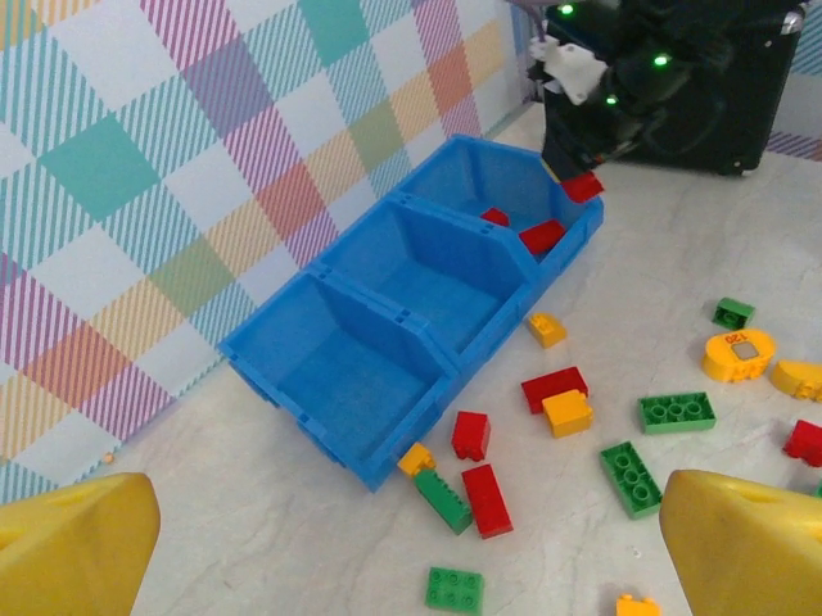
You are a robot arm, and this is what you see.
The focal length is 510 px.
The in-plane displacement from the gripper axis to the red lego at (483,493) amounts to 3.1 inches right and 12.0 inches down.
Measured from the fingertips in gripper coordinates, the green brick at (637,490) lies 8.4 inches right, 11.0 inches down and 10.7 inches forward.
